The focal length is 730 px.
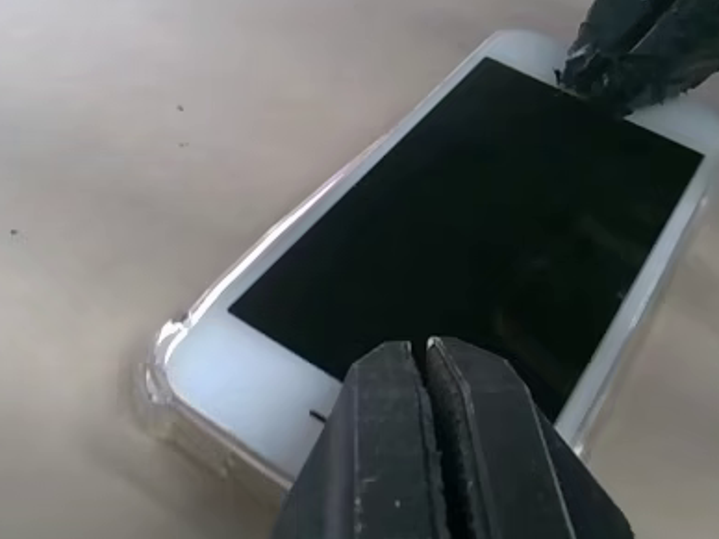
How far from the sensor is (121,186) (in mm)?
131

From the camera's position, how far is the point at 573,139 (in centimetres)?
15.0

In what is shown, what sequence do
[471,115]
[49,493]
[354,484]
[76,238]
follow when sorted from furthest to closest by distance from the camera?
[471,115] → [76,238] → [49,493] → [354,484]

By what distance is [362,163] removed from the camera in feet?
0.456

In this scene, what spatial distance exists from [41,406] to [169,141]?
0.194ft

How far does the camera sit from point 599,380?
11.4 centimetres

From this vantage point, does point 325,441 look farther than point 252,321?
No

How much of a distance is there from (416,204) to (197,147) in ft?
0.141

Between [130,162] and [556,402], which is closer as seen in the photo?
[556,402]

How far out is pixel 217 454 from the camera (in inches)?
3.86

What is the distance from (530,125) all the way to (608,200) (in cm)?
2.3

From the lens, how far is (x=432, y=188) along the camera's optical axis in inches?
5.34

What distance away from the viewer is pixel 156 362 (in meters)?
0.106

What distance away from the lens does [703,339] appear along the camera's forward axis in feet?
0.415

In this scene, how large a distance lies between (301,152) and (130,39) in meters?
0.051

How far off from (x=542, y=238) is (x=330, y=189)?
3.8 cm

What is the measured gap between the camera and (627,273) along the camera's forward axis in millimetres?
130

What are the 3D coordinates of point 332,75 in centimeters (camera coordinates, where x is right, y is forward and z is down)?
(-0.6, 16.0, -4.1)

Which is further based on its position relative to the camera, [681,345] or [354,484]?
[681,345]

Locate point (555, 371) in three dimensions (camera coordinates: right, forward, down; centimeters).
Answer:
(3.0, 11.3, 1.6)

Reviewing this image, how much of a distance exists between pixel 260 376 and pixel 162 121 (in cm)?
6.4

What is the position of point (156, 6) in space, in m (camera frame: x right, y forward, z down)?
(-0.046, 0.171, -0.060)

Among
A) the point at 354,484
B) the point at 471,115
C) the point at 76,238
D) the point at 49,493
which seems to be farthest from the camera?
the point at 471,115
